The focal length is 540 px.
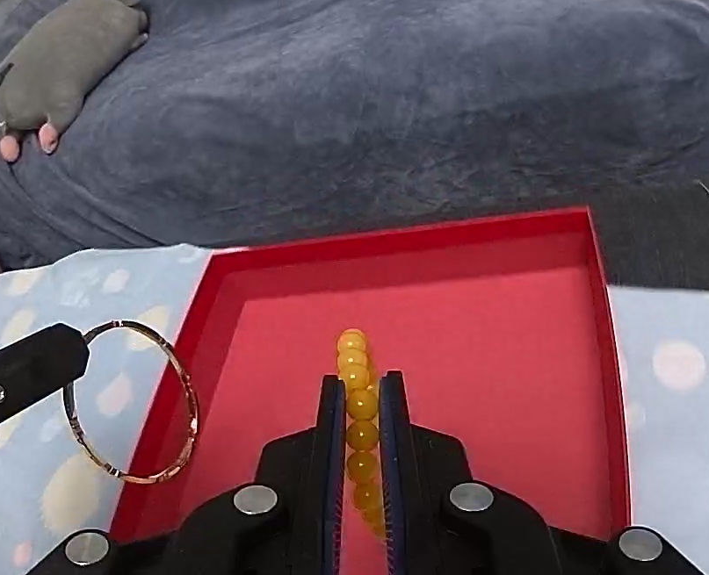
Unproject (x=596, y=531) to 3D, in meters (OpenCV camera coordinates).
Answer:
(0.108, 0.111, 0.211)

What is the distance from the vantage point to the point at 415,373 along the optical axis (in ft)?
1.00

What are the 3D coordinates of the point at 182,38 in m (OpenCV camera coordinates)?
(-0.371, -0.528, 1.037)

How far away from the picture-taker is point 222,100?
814 millimetres

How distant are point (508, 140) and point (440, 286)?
0.48 m

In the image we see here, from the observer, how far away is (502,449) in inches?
10.06

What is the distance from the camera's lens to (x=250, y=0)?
104.1 centimetres

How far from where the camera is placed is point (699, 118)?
63.5 cm

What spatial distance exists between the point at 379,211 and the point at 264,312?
529 mm

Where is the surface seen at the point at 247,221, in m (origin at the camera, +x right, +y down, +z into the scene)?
(-0.185, -0.112, 0.923)

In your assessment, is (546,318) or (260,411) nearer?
(546,318)

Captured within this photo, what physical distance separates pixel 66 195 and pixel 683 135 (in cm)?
108.3

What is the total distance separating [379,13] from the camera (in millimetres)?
765

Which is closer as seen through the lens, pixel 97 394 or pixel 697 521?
pixel 697 521

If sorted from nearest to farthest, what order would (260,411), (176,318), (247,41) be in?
1. (260,411)
2. (176,318)
3. (247,41)

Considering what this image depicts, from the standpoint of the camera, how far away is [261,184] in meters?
0.86

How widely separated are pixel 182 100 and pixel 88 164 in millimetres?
242

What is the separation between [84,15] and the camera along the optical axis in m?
0.99

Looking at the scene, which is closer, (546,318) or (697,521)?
(697,521)

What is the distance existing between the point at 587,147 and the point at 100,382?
26.96 inches

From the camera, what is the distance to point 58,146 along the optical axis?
94.4 cm

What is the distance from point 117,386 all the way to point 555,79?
2.089 ft

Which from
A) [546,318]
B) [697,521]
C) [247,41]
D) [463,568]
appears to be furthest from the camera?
[247,41]
